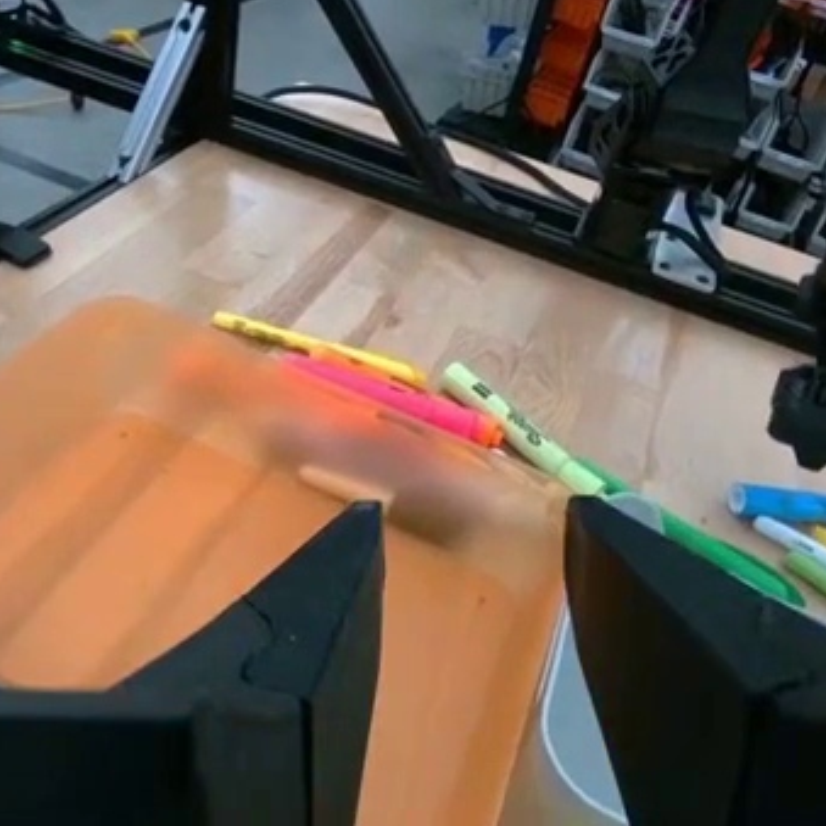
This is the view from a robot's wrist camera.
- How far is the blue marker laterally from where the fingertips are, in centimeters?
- Right 22.2 cm.
